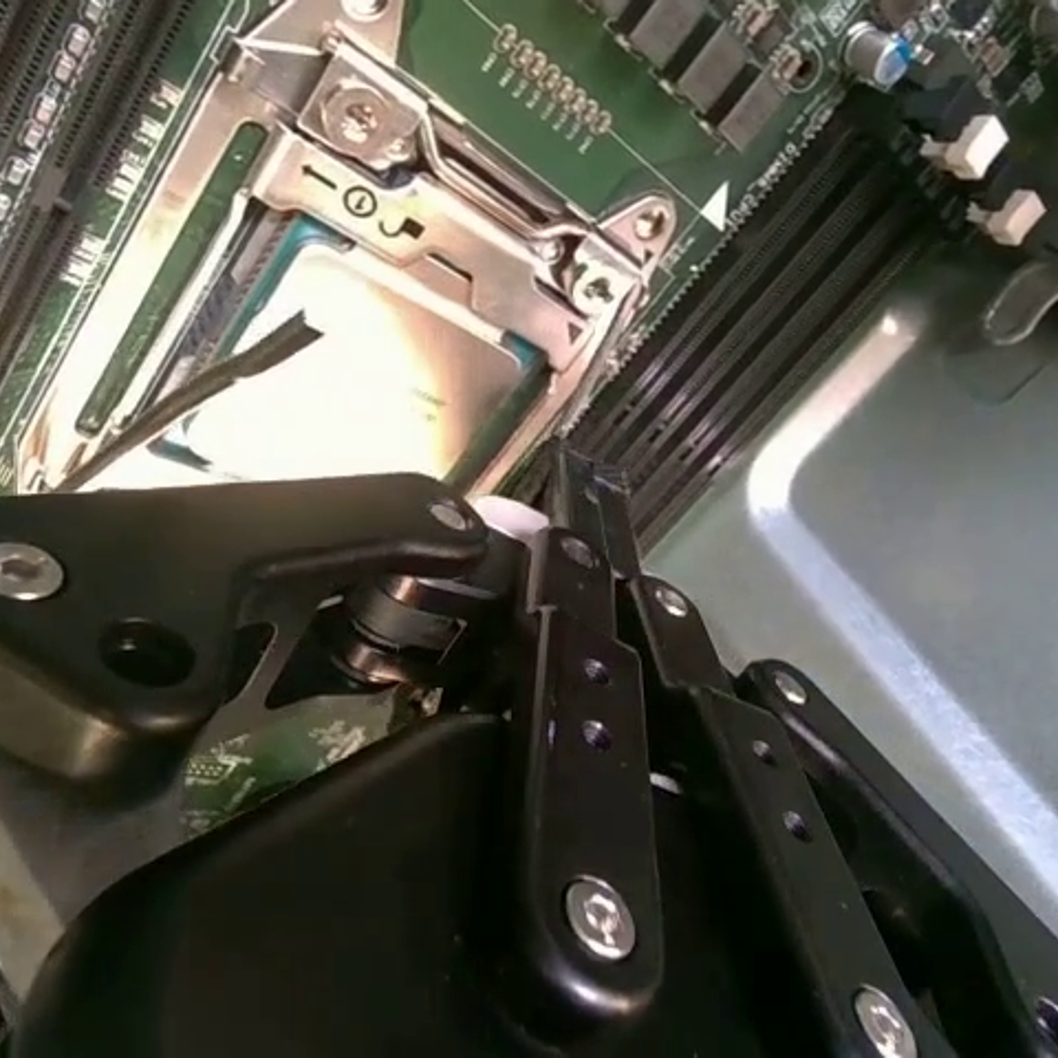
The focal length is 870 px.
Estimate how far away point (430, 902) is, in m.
0.066
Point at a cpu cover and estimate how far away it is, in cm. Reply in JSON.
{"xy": [400, 188], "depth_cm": 11.7}
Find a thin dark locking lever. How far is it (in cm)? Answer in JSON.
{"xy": [201, 400], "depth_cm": 12.6}
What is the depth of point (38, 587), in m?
0.067
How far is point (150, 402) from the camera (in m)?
0.127
